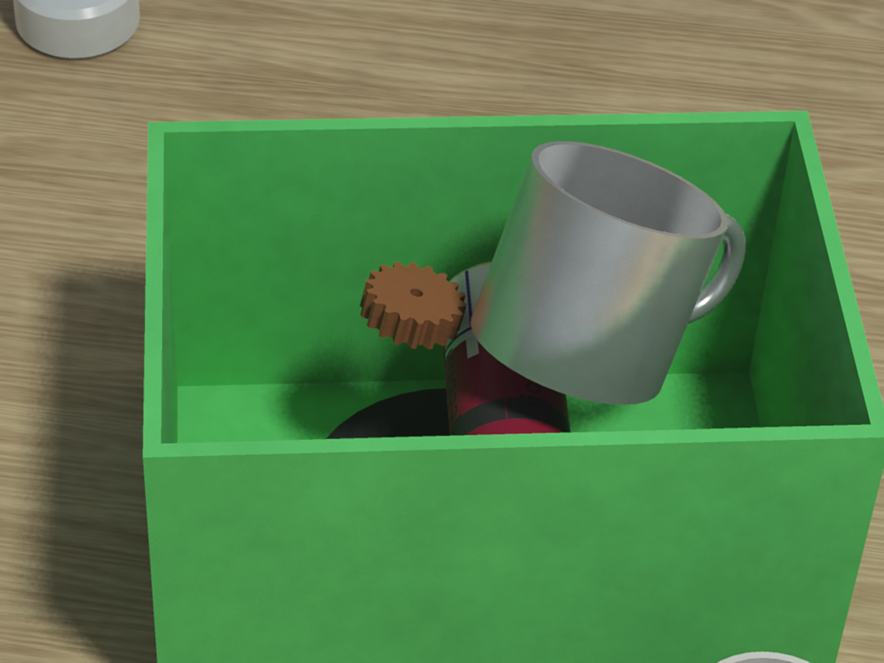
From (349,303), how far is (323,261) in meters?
0.031

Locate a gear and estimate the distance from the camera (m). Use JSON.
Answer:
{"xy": [412, 305], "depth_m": 1.115}

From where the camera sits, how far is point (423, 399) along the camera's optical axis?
1232 millimetres

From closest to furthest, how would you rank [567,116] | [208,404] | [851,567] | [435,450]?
[435,450] → [851,567] → [567,116] → [208,404]

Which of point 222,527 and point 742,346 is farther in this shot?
point 742,346

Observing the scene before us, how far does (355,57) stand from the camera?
1441 mm

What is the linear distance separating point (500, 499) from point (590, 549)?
0.053 meters

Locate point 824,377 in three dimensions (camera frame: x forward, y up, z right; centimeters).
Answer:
(110.9, -2.0, 16.7)

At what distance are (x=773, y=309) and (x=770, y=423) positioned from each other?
0.183 feet

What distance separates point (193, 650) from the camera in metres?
1.092

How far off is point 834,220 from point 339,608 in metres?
0.274

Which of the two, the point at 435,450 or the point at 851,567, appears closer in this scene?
the point at 435,450

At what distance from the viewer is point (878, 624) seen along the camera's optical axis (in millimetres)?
1172

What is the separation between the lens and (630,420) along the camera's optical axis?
125.1cm

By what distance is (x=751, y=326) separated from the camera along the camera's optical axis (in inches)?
49.32

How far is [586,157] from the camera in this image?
1.106 m

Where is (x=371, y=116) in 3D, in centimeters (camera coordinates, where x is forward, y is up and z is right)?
(140.6, 11.9, -3.9)

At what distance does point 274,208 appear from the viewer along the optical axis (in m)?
1.173
